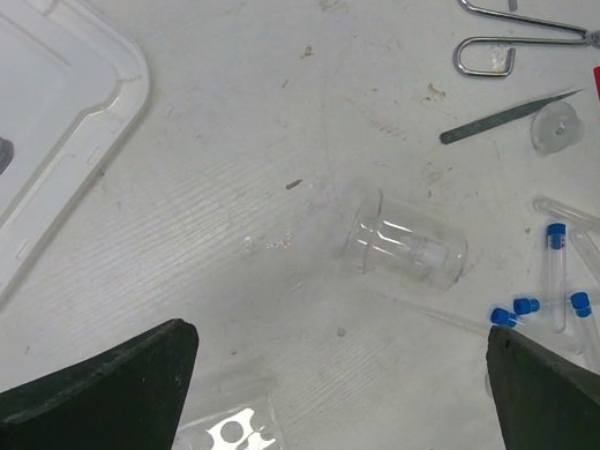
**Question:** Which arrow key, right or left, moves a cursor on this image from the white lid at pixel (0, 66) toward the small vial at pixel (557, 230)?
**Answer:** right

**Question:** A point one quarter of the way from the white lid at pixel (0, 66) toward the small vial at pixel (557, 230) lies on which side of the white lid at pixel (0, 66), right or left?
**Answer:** right

